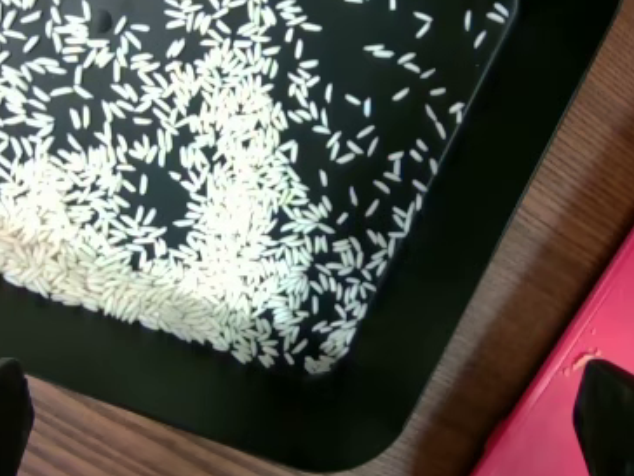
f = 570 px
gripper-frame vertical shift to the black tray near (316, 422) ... down 8.0 centimeters
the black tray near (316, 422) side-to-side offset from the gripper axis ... right 0.4 centimeters
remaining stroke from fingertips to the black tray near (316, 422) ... 6.3 centimeters
